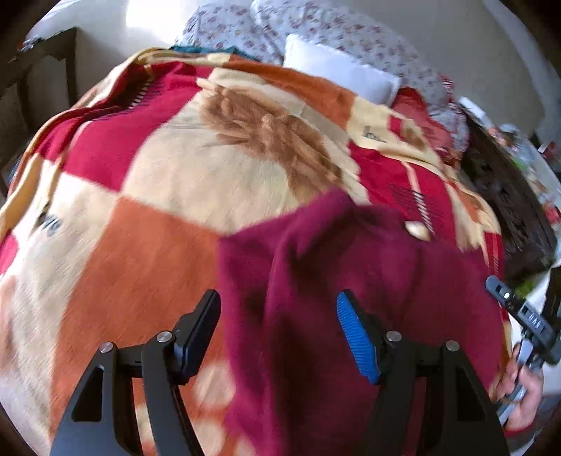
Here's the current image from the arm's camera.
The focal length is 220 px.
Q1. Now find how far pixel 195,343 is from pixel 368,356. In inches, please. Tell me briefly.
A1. roughly 2.6 inches

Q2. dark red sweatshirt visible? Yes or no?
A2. Yes.

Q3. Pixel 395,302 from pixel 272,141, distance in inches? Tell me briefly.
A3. That's roughly 7.9 inches.

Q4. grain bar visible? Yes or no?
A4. No.

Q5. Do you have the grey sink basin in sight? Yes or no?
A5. No.

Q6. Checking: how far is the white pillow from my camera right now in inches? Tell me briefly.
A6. Somewhere near 19.4 inches.

